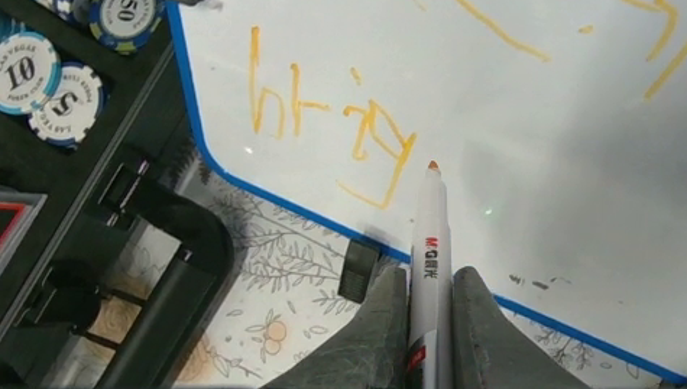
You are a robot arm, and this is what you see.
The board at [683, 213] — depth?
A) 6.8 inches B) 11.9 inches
A
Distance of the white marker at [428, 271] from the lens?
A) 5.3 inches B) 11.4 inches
A
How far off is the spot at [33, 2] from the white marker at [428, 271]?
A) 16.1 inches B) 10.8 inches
B
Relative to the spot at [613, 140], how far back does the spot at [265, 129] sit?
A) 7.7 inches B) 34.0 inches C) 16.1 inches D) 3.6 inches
D
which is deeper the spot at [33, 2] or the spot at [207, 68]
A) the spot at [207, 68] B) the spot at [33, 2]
B
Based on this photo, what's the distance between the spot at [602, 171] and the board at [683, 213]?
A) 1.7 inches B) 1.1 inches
B
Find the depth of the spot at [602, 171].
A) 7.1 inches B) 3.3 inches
A
